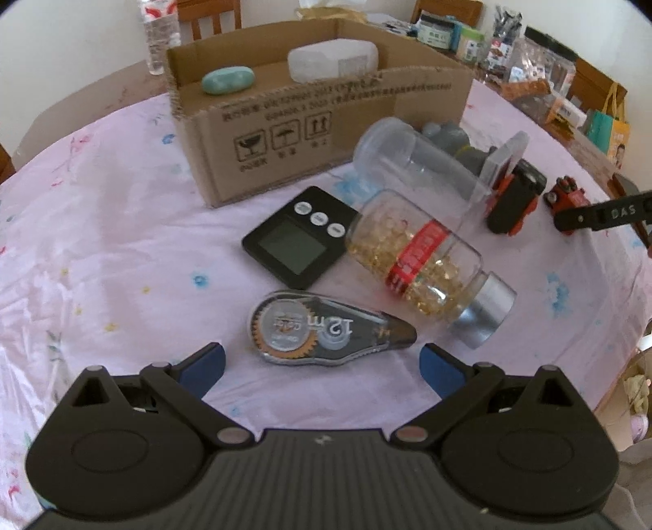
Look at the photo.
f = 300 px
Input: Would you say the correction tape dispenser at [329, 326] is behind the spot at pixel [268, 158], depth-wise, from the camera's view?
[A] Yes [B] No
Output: B
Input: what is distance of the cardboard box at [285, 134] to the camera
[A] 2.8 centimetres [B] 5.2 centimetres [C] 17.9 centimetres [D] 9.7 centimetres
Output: C
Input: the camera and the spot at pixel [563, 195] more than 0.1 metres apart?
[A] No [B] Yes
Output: B
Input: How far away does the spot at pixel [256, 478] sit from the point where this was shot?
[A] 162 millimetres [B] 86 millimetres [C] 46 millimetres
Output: C
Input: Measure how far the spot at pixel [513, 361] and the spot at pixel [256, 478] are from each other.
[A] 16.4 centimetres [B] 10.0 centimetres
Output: A
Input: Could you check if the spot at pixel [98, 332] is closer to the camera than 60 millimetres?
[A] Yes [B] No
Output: B
